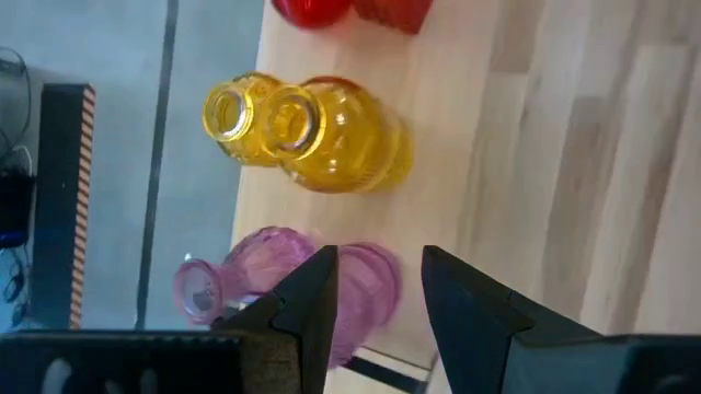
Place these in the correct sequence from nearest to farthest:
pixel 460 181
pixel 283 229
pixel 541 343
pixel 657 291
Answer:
pixel 541 343 < pixel 460 181 < pixel 283 229 < pixel 657 291

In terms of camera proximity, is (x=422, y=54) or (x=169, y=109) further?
(x=169, y=109)

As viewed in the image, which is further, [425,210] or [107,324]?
[107,324]

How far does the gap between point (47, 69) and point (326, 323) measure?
9.339ft

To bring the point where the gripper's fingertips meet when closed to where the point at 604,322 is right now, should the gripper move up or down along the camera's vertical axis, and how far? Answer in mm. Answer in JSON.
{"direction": "down", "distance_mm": 99}

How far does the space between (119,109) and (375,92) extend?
204.9 cm

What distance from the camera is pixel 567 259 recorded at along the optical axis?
1.150 ft

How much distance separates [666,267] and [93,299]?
2.420 m

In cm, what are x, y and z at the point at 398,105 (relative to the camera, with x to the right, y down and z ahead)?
(3.4, -7.1, 26.6)

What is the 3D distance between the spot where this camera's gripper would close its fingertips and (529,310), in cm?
4.9

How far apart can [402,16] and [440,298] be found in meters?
0.222

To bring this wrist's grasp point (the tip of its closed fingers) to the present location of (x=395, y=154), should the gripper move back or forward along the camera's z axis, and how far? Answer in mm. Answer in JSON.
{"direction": "forward", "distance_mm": 122}

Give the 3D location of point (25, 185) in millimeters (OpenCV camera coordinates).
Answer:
(-1963, -86, 2106)

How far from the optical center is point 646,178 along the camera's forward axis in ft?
1.069

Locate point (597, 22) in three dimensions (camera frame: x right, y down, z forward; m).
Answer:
(0.237, -0.172, 0.339)

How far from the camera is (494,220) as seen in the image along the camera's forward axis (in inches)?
14.84

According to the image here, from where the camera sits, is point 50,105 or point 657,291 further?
point 50,105

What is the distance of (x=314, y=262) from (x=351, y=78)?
220 millimetres

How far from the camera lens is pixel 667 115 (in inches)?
12.59

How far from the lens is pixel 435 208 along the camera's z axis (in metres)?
0.257

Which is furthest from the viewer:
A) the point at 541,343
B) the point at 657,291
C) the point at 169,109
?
the point at 169,109

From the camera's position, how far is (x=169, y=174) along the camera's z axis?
172.2 centimetres

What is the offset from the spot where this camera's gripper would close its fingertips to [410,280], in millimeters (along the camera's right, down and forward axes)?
(32, 41, 154)

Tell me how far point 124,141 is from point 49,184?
0.614 metres

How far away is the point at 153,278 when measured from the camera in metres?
1.772

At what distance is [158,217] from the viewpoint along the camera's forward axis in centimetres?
175.5

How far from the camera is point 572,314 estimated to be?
34.9cm
